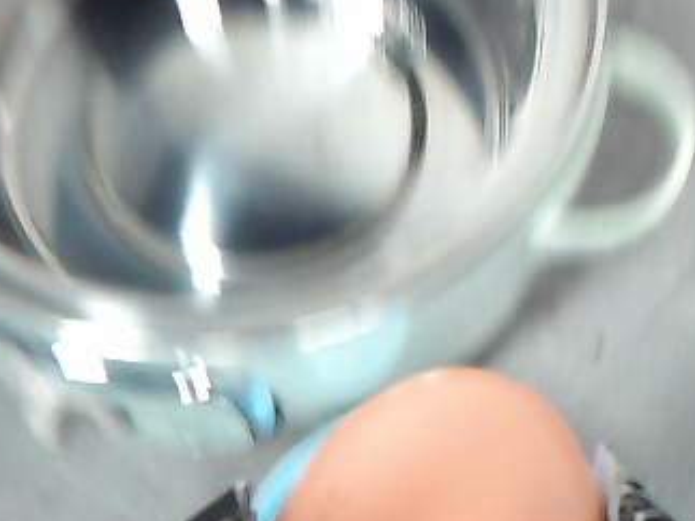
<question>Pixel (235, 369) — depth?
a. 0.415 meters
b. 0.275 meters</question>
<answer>b</answer>
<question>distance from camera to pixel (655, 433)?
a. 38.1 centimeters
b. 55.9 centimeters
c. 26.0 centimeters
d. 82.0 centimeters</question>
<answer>a</answer>
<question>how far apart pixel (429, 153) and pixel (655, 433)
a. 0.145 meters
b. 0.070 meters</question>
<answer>a</answer>
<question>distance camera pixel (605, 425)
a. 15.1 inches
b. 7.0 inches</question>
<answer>a</answer>
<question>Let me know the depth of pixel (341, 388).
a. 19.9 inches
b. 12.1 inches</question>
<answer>b</answer>
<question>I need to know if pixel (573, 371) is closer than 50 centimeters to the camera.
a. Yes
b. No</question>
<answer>a</answer>
